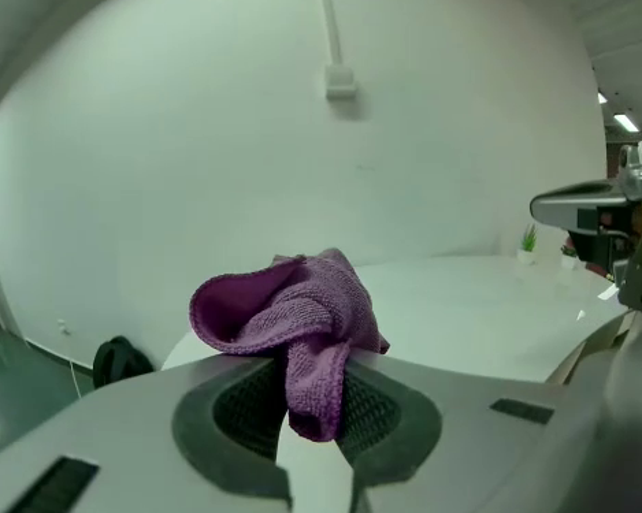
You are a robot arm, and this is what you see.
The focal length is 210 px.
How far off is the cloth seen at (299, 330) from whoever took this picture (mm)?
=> 89 mm.
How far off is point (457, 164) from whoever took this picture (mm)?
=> 629 mm.
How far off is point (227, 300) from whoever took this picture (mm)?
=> 98 mm.
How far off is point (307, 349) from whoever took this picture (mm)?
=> 89 mm.
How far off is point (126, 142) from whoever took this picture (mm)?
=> 502 mm.
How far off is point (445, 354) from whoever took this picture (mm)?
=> 312 mm.
